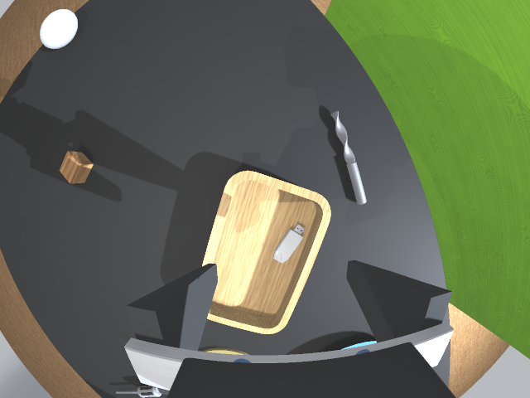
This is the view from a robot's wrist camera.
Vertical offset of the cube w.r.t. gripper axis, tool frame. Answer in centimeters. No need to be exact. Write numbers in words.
up: seven centimetres
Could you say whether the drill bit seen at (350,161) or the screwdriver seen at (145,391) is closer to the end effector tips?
the drill bit
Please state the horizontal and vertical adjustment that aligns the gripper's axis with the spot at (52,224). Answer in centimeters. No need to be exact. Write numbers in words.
left: twenty-eight centimetres and up: one centimetre
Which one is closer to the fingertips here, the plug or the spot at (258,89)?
the plug
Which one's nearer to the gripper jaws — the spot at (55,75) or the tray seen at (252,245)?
the tray
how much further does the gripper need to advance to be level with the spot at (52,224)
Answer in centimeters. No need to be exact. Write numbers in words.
five centimetres
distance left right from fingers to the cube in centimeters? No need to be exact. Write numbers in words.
left: twenty centimetres
